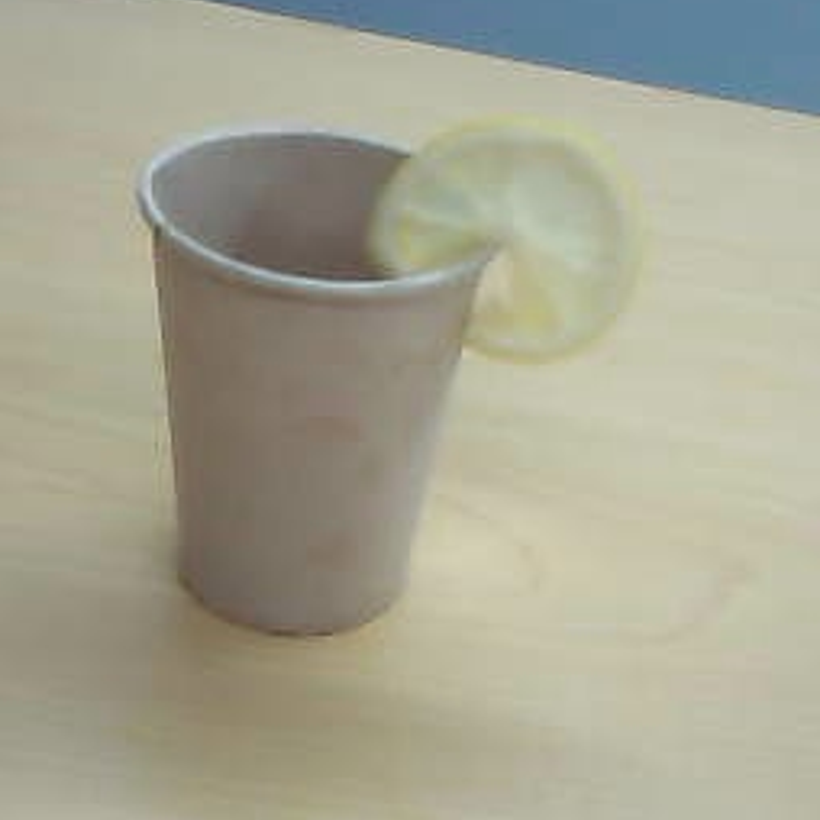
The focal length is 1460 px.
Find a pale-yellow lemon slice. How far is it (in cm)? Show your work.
Location: (508, 230)
Edge pixels: (419, 149), (619, 322)
Size in the image = √((619 - 419)² + (322 - 149)²) = 264 px
Real size ≈ 5.4 cm
Depth = focal length · real size / size in the image = 1460 · 5.4 / 264 = 29.9 cm
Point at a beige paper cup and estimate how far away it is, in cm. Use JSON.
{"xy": [295, 385], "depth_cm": 28.4}
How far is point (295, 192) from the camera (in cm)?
32.9
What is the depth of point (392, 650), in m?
0.330
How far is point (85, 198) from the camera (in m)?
0.494
